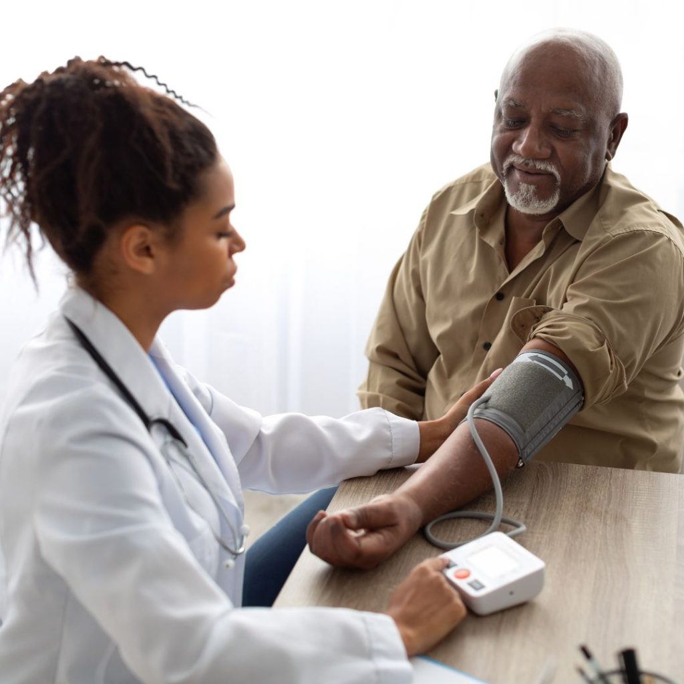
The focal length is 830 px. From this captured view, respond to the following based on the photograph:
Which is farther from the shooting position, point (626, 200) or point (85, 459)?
point (626, 200)

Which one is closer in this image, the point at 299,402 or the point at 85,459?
the point at 85,459

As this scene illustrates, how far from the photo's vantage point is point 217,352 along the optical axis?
260cm

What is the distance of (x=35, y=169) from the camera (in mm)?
887

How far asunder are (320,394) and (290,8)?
1110mm

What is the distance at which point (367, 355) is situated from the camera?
1760mm

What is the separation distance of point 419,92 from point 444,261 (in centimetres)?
68

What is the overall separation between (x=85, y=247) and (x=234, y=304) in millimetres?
1608

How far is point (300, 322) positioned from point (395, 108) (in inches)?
26.9

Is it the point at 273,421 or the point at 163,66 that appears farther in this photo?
the point at 163,66

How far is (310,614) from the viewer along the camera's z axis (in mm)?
841

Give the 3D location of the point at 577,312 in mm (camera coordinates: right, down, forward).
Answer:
(385, -48, 1365)

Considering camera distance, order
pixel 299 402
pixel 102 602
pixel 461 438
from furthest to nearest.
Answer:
pixel 299 402
pixel 461 438
pixel 102 602

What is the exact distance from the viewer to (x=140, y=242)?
0.92m

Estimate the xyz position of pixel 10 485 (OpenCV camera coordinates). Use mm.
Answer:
(-347, 150, 874)

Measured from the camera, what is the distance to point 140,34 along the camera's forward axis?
2.29 metres

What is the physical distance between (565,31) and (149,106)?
0.92 metres

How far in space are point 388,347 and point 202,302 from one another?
30.9 inches

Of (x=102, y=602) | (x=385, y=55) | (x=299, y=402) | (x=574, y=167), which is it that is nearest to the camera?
(x=102, y=602)

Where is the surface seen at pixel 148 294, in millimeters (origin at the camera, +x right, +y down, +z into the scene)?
(-226, -56, 976)

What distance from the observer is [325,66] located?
7.34 ft

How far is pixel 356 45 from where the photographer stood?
220 centimetres

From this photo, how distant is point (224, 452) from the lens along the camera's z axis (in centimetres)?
113
